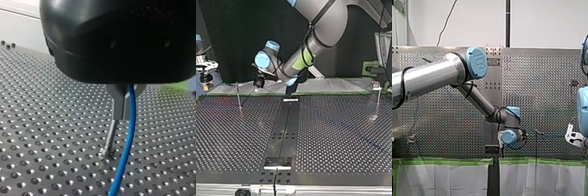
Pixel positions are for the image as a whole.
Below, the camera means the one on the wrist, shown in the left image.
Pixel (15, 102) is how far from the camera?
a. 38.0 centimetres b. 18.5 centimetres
a.
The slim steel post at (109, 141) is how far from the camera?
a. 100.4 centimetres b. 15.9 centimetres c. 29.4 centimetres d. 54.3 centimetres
c.
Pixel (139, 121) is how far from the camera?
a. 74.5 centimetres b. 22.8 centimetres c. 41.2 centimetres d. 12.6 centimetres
c.
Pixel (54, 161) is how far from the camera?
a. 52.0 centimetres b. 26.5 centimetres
b.
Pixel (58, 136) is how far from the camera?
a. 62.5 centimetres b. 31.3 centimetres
b.
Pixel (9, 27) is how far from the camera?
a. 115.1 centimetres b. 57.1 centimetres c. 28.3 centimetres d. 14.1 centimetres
a.
